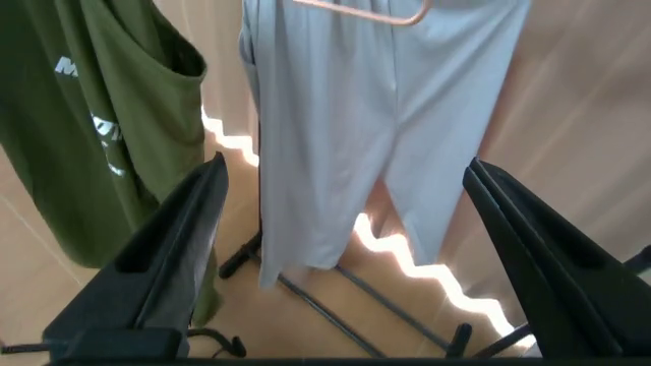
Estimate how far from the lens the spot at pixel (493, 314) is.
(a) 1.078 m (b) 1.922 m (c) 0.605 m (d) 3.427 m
a
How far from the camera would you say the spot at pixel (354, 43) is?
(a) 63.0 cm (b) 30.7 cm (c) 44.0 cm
c
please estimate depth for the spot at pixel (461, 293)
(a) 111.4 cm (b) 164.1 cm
a
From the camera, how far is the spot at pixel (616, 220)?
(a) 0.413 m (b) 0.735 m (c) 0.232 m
b
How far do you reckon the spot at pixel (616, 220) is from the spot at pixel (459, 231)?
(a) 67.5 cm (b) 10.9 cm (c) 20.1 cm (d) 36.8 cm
d
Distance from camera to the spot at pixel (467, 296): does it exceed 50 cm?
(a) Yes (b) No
a
